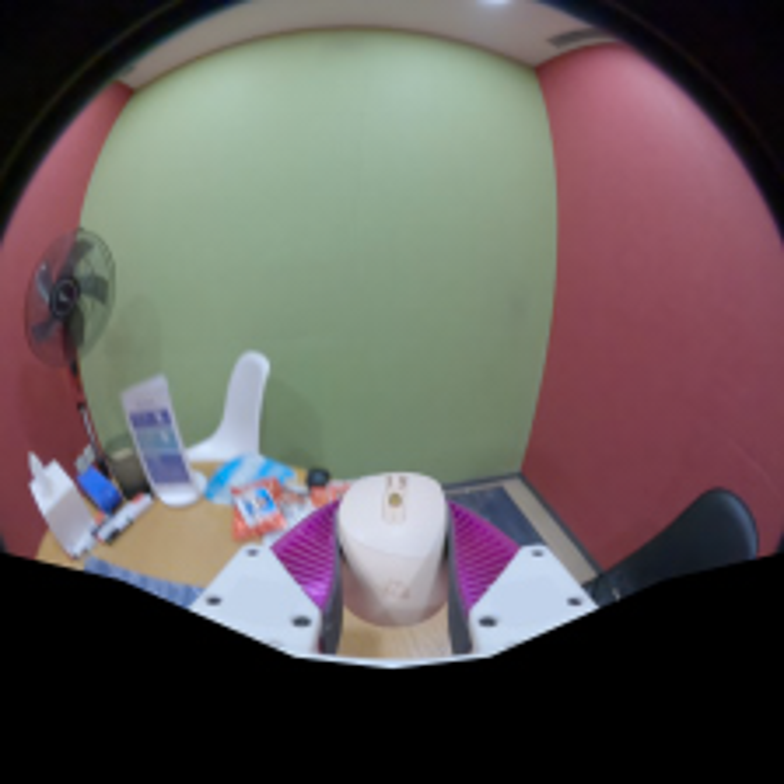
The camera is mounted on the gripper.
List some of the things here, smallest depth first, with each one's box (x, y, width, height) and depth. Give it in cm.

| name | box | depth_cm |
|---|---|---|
| white sign stand | [122, 374, 84, 134] | 35.4 |
| orange snack packet | [231, 480, 56, 62] | 38.5 |
| orange snack packet | [312, 483, 38, 25] | 46.2 |
| blue plastic packet | [203, 455, 95, 49] | 50.9 |
| white plastic chair | [189, 350, 81, 112] | 90.1 |

